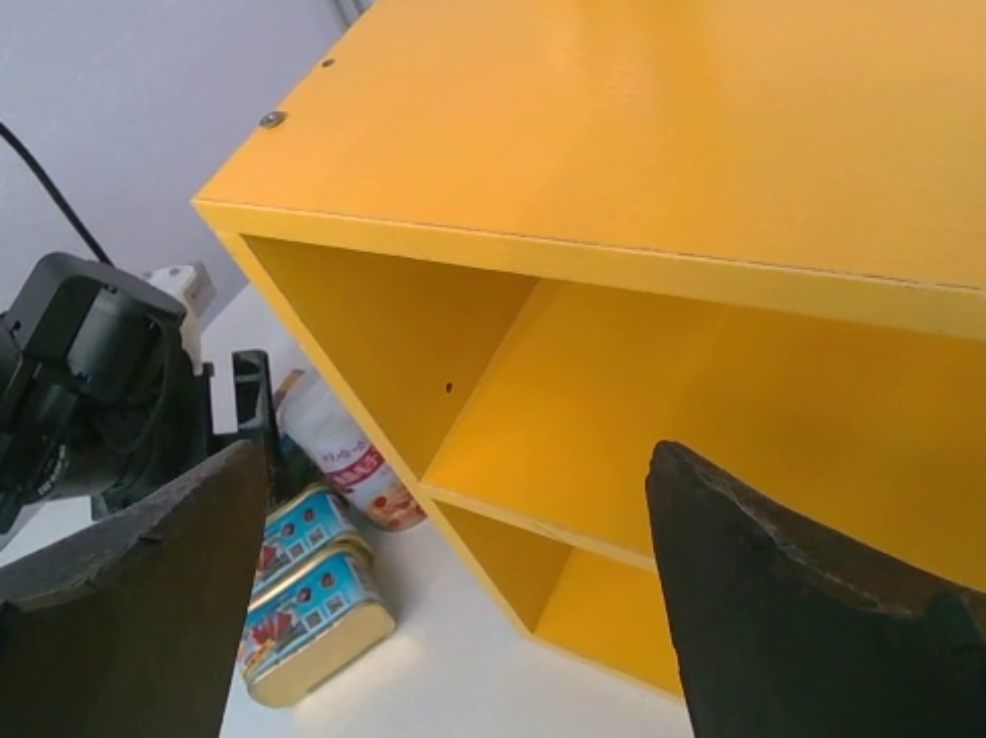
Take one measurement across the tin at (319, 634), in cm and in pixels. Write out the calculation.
Actual size ≈ 6.6 cm
Opposite edges: (280, 581), (342, 666)
Apparent size = √((342 - 280)² + (666 - 581)²) = 105 px
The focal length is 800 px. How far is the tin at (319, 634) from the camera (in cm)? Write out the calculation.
Depth = focal length · actual size / apparent size = 800 · 6.6 / 105 = 50.3 cm
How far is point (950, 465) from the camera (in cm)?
26.9
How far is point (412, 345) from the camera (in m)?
0.32
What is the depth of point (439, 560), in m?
0.54
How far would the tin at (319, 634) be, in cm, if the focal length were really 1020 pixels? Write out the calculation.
Depth = focal length · actual size / apparent size = 1020 · 6.6 / 105 = 64.1 cm
